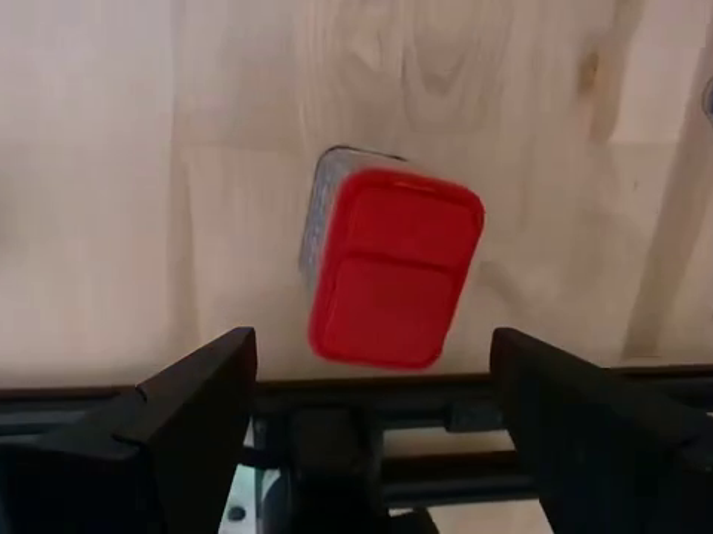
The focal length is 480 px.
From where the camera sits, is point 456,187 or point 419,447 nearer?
point 456,187

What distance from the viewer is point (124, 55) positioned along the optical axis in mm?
186

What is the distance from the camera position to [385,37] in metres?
0.20

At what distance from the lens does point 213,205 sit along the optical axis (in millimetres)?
211

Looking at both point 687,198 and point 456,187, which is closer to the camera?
point 456,187

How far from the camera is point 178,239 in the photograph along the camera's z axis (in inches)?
8.38

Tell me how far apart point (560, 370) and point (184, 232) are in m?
0.17

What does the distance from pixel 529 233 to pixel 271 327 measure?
13.6 centimetres

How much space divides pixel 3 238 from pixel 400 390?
19.5 cm

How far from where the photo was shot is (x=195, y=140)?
0.20 m

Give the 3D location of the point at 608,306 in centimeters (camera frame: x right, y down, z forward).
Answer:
(13.5, 2.1, 26.6)

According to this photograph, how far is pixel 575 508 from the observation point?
78mm

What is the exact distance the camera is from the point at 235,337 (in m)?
0.10

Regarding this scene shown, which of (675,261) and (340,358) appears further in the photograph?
(675,261)

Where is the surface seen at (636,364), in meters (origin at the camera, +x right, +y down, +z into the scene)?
(0.160, 0.056, 0.282)

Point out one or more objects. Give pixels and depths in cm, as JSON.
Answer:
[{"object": "upright red box", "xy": [388, 266], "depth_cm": 14.5}]

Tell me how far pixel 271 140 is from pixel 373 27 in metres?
0.06

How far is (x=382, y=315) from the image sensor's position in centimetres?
15.1
